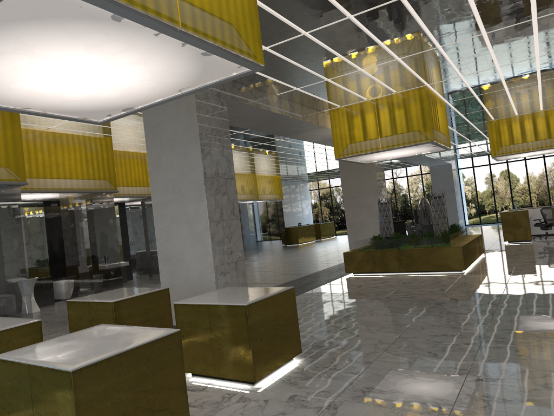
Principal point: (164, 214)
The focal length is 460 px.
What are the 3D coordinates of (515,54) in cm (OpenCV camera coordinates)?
(924, -421, 1215)

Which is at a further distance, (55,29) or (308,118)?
(308,118)

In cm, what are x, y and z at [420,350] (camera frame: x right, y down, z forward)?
(396, 210, 718)

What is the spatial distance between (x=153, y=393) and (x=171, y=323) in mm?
4368

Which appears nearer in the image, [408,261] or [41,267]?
[408,261]

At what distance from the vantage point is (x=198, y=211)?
10.5m

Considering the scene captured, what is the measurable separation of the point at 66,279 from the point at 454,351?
13.8 meters

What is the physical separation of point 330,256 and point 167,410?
71.7 ft

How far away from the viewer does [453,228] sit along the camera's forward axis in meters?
17.5

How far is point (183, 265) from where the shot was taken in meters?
10.8

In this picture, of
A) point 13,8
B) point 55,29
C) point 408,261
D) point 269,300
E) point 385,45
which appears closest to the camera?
point 13,8

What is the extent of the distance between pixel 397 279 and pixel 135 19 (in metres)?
13.3

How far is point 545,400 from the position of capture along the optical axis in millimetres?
4995

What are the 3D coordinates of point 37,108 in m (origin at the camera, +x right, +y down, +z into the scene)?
(-1.79, -1.49, 6.49)

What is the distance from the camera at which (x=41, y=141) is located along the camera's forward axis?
47.8 ft

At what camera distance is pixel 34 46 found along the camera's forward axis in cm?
445

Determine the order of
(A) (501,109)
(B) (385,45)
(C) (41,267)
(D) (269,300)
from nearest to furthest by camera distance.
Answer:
(D) (269,300)
(B) (385,45)
(C) (41,267)
(A) (501,109)

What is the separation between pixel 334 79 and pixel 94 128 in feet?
24.7

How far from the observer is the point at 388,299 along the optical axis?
1140 cm

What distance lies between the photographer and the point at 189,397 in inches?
244

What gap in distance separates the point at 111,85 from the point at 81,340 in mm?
3119

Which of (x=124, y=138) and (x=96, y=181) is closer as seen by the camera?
(x=96, y=181)

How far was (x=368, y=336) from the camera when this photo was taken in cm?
829
